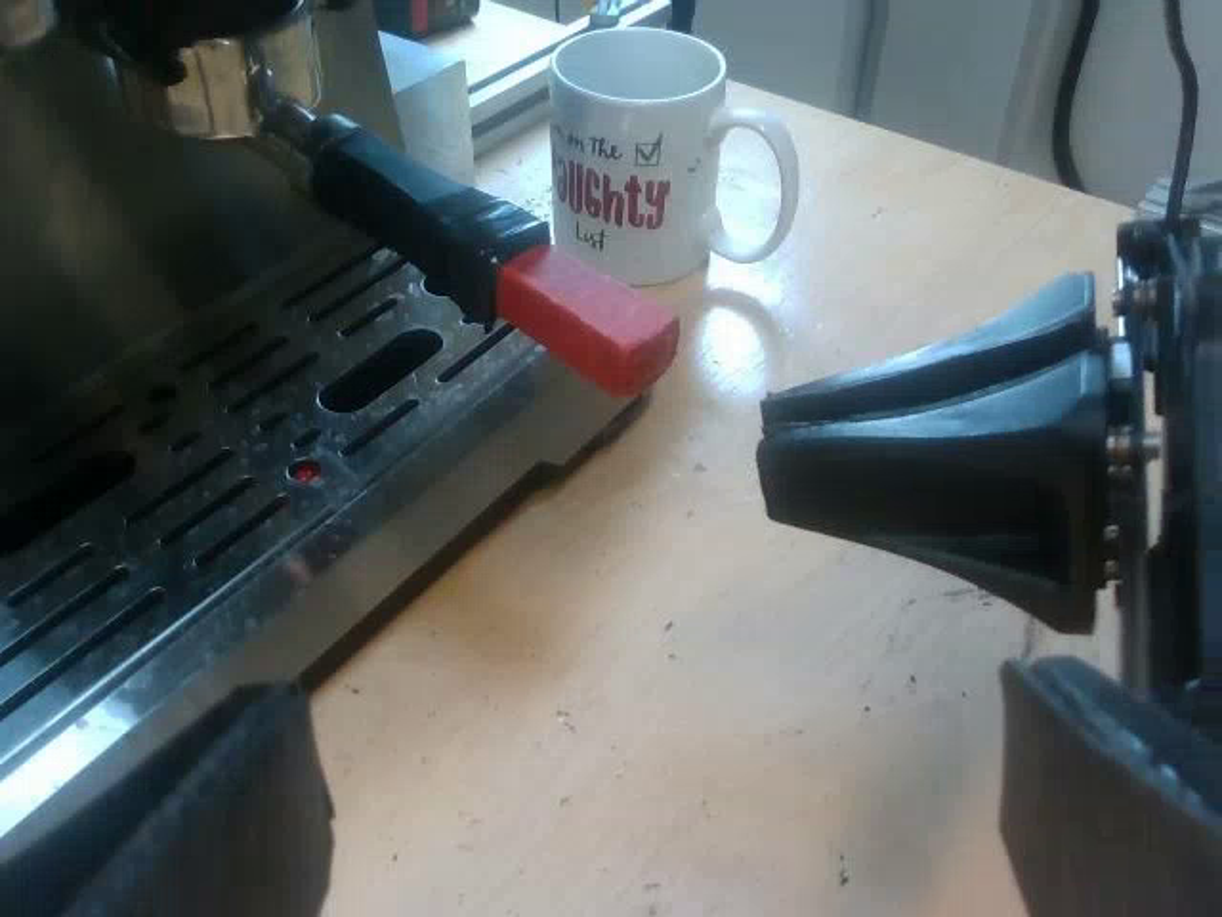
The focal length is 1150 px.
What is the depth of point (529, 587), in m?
0.421
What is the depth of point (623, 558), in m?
0.433
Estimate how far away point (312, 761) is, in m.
0.119
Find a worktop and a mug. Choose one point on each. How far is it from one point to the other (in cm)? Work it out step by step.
Worktop: pixel (631, 652), depth: about 40.1 cm
Mug: pixel (640, 144), depth: about 51.1 cm
Difference across the image: about 20.8 cm
Depth difference = 51.1 - 40.1 = 11.0 cm
Total distance = sqrt(difference across the image^2 + depth difference^2) = sqrt(20.8^2 + 11.0^2) = 23.5 cm
